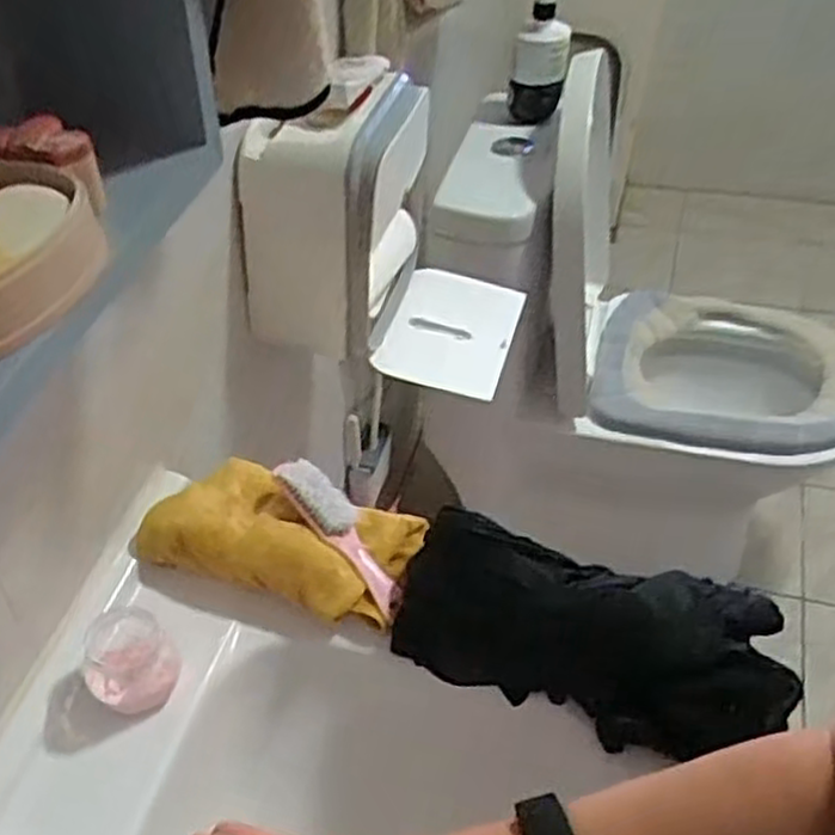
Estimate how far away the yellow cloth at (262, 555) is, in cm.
71.2
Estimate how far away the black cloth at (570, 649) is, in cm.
60.9
